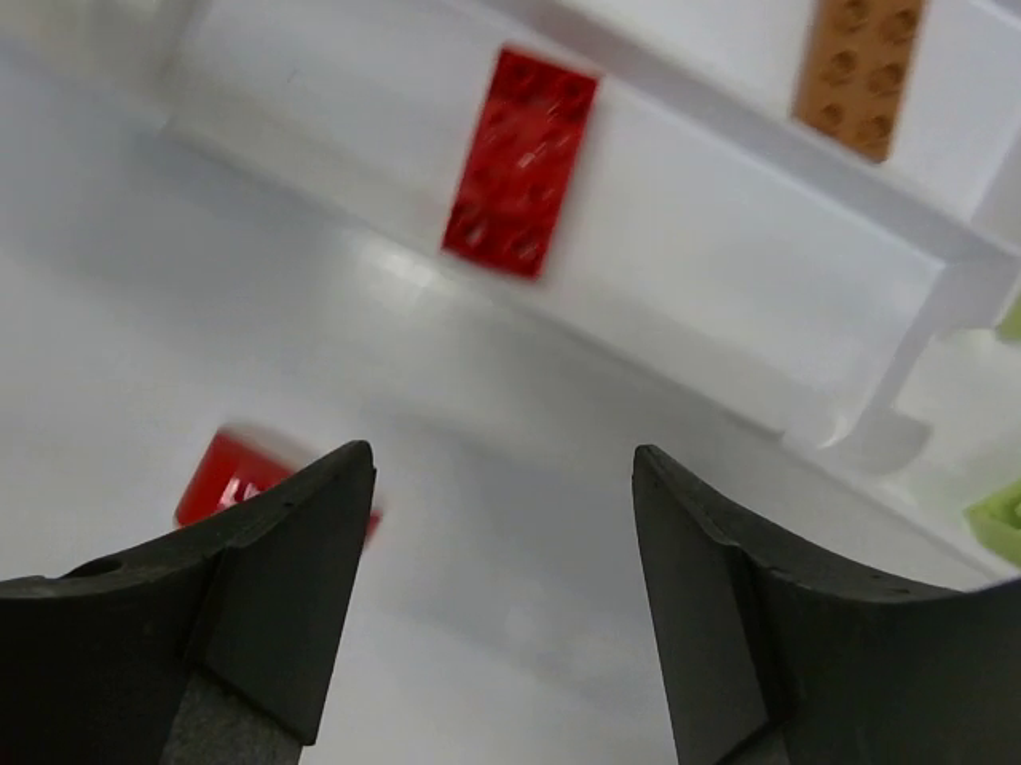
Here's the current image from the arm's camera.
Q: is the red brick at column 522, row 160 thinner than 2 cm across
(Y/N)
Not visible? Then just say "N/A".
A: N
